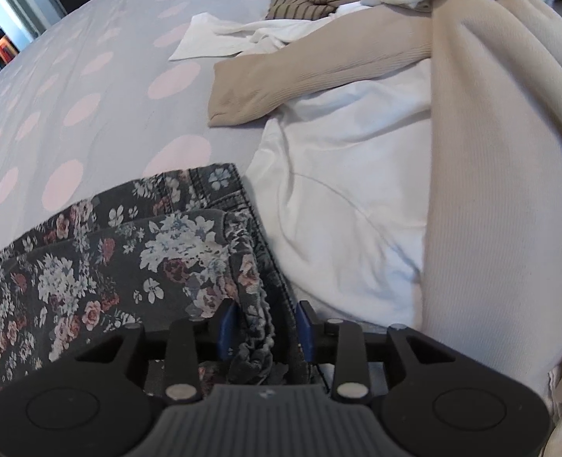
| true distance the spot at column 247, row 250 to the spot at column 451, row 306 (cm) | 10 |
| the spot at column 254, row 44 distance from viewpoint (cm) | 31 |
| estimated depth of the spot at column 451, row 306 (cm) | 12 |
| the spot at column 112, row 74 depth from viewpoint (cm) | 36 |
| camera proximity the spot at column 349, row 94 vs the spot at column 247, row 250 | spot at column 247, row 250 |
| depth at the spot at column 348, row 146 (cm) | 19 |
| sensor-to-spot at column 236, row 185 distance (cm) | 21 |
